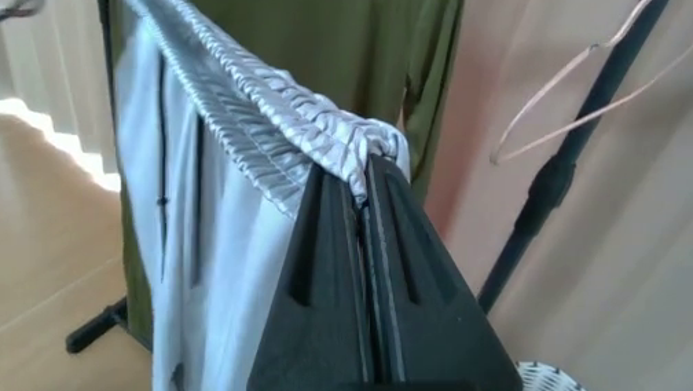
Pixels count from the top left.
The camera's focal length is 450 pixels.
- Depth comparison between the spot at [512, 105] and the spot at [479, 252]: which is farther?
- The spot at [479, 252]
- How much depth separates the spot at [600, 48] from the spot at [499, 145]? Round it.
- Roughly 11 cm
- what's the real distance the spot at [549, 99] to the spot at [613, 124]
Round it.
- Roughly 8 cm
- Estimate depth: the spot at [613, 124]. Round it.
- Roughly 58 cm
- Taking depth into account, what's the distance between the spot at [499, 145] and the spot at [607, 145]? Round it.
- Roughly 13 cm
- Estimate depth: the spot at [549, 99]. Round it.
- Roughly 60 cm
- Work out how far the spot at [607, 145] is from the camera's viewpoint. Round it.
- Roughly 60 cm
